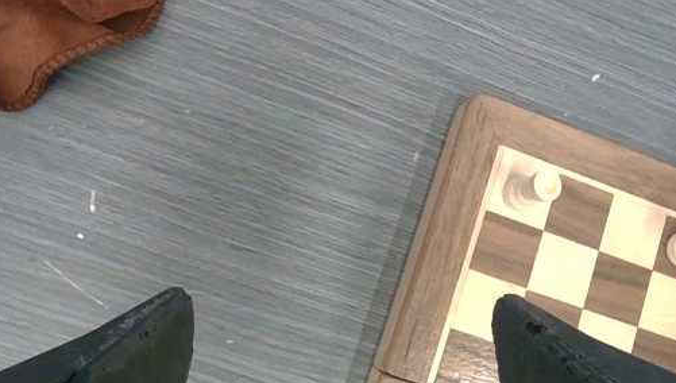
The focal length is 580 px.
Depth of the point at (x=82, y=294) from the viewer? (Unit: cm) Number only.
27.7
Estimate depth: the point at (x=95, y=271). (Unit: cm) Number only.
27.9
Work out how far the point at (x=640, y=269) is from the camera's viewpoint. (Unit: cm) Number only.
28.4
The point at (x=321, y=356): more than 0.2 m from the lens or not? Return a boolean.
true
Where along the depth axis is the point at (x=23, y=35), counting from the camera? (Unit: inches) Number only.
10.3
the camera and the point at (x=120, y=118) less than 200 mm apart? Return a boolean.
false
